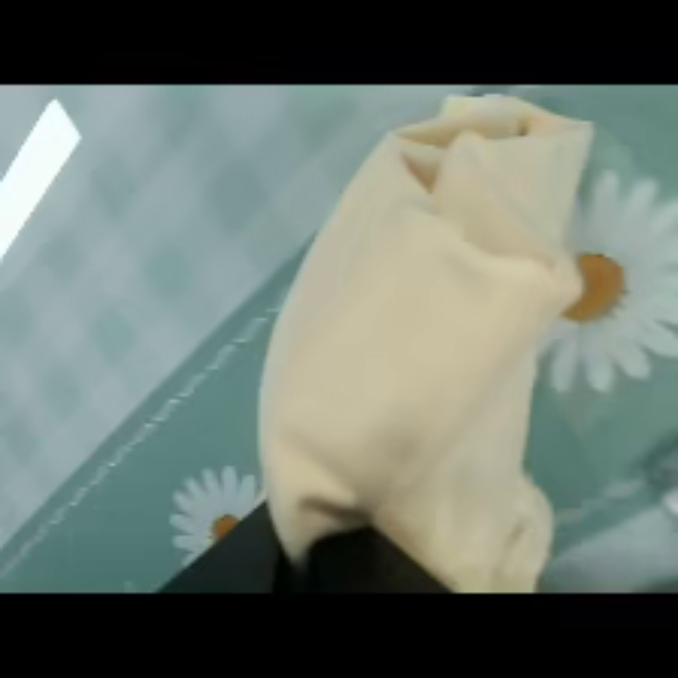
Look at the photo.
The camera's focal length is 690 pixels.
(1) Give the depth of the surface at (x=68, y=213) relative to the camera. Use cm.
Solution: Approximately 55.5 centimetres.
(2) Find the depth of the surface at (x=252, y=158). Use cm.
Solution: Around 46.5 centimetres.
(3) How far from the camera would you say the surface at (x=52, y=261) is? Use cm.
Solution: I'd say 57.5 centimetres.
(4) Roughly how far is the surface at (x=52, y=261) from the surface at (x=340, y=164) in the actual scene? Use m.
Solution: About 0.271 metres apart.
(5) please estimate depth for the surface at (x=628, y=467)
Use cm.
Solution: That's 39.6 centimetres.
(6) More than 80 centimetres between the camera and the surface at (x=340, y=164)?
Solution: No.
